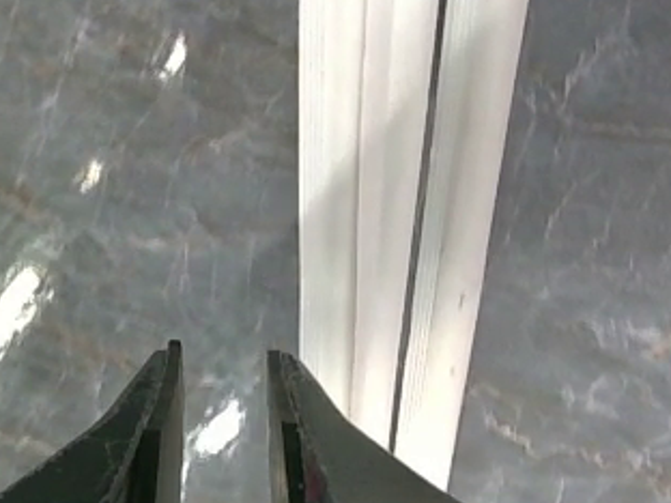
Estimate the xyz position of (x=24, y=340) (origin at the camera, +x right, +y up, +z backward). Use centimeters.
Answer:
(-6.9, -2.0, -18.0)

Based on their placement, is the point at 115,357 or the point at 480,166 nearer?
the point at 480,166

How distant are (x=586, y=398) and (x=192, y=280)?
0.294 ft

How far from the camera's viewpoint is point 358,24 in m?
0.139

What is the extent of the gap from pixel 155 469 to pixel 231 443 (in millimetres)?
89

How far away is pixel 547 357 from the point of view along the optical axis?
0.183 meters

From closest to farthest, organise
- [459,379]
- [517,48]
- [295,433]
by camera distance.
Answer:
[295,433] < [517,48] < [459,379]

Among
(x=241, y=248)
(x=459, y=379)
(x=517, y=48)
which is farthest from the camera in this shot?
(x=459, y=379)

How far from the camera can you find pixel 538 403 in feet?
0.627

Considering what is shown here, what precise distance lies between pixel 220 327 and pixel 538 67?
3.21 inches

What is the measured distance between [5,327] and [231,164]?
2.60 inches

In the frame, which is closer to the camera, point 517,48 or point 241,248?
point 517,48

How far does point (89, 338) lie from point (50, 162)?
44mm

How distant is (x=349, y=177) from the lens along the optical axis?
155 mm

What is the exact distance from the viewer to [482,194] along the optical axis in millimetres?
159

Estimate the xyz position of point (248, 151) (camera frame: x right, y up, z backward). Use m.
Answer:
(-0.016, 0.018, -0.154)

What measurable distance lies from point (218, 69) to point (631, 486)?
0.140 metres

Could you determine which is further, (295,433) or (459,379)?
(459,379)

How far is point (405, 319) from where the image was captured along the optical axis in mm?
176

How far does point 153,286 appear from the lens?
0.172 metres

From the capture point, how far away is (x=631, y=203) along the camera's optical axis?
161mm

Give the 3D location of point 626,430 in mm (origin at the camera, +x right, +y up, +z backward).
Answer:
(64, -40, -196)

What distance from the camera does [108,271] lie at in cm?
16.9
